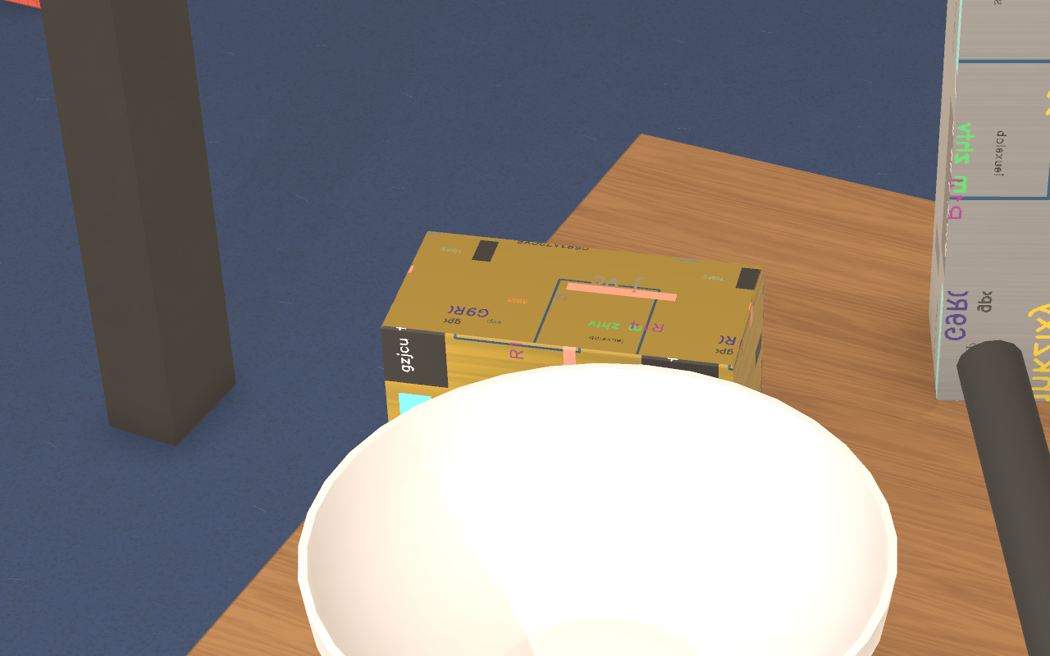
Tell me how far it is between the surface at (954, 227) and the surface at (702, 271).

0.10 meters.

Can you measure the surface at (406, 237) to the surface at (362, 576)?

1.72 meters.

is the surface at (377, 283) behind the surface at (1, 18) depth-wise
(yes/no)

No.

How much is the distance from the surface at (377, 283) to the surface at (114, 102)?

0.46 meters.

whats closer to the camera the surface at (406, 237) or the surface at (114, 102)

The surface at (114, 102).

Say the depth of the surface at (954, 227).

1.00 meters.

